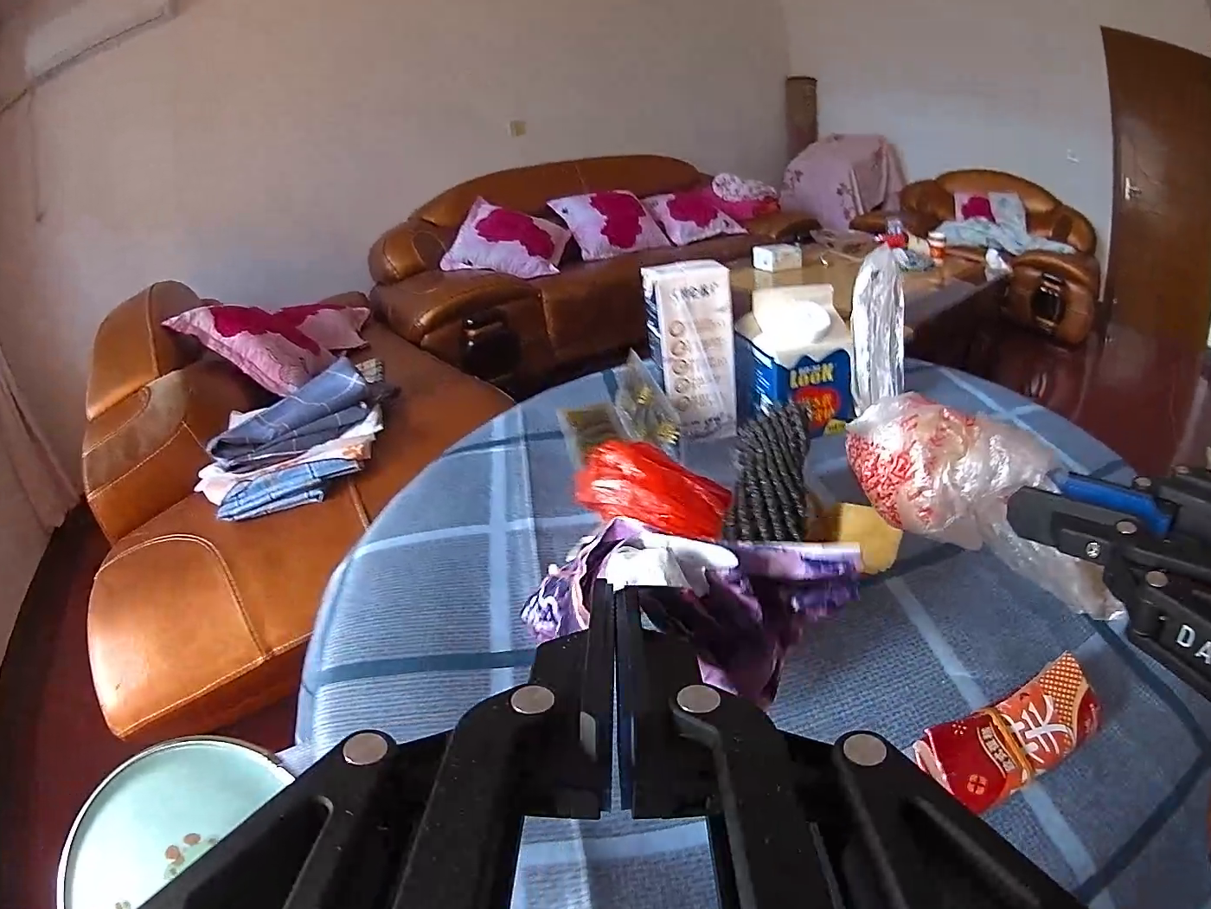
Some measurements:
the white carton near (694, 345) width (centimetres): 6
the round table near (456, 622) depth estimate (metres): 0.26
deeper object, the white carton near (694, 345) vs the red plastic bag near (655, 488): white carton
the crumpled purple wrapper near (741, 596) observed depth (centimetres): 12
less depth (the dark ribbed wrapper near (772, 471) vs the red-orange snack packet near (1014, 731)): red-orange snack packet
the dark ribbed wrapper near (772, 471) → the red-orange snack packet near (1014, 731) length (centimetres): 17
